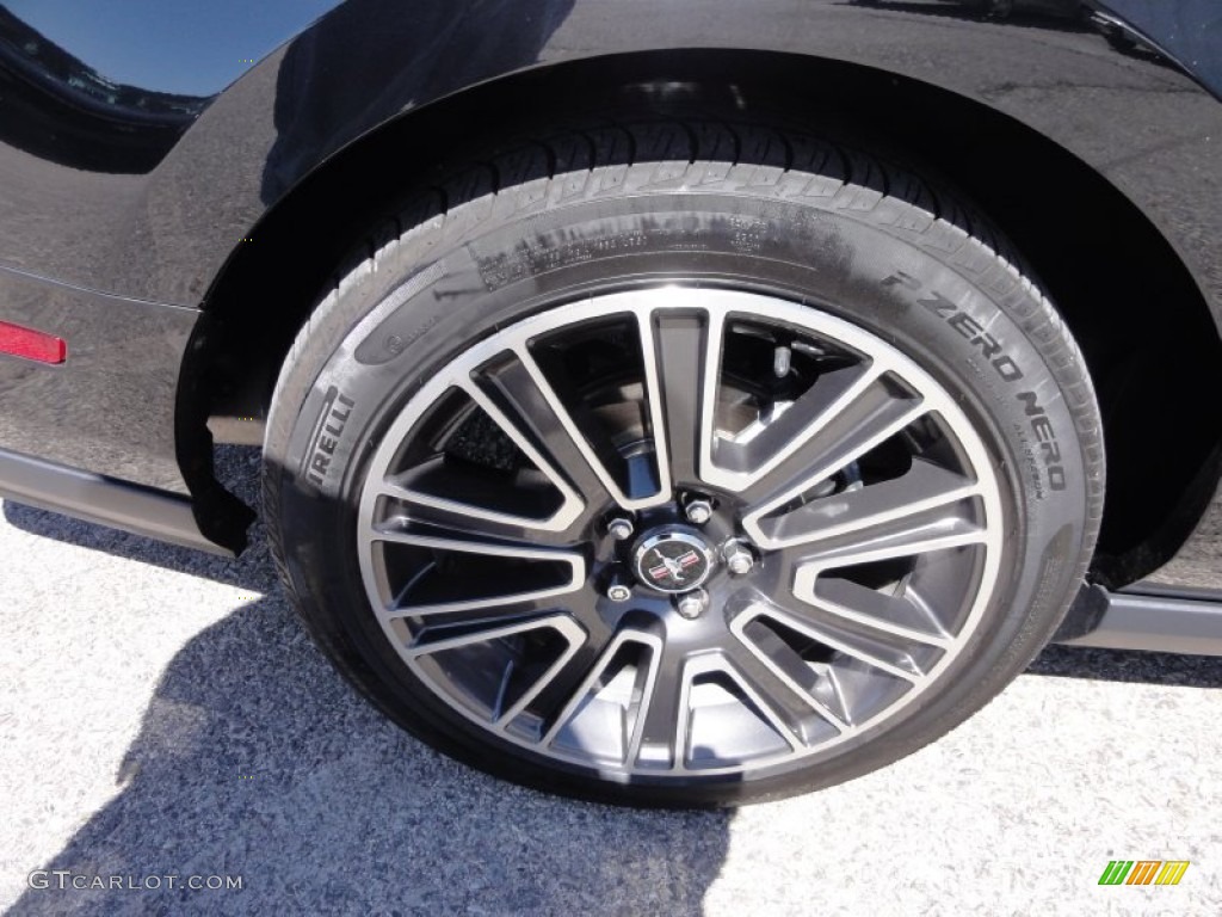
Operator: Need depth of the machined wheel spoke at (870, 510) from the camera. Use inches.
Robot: approx. 49.8 in
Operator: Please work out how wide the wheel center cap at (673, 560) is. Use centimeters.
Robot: approx. 7.0 cm
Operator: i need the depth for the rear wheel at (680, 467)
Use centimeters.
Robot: approx. 123.4 cm
